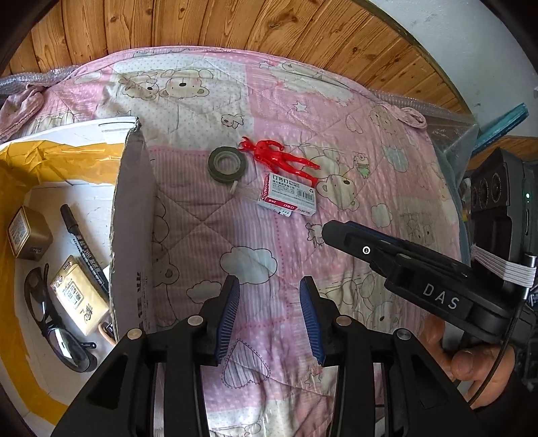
1. What length does the box at [281, 192] have?
approx. 7.0 centimeters
2. How wide is the tape roll at [223, 173] from the gripper's point of view?
approx. 4.8 centimeters
3. For my depth test, please say which of the box at [281, 192] and the black marker at [94, 266] is the farther object.
the box
4. Measure the straight-line distance from the tape roll at [223, 173] to the box at [281, 192].
approx. 7.4 centimeters
